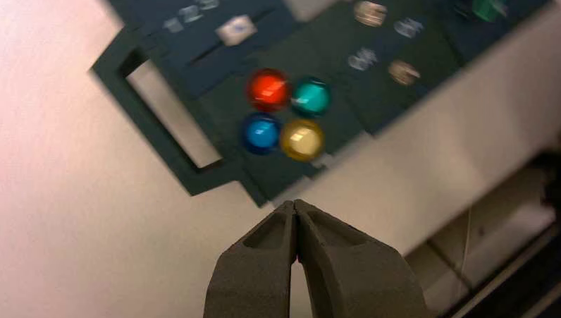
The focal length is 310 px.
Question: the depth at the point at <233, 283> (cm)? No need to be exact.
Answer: 7 centimetres

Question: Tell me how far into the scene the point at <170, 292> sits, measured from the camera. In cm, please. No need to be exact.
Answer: 33 centimetres

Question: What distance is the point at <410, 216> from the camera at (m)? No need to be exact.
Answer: 0.38 metres

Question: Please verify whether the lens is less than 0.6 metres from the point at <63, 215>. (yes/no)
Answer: yes

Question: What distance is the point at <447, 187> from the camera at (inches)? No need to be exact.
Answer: 15 inches

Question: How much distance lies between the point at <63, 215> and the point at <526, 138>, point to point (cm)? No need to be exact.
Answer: 55 centimetres

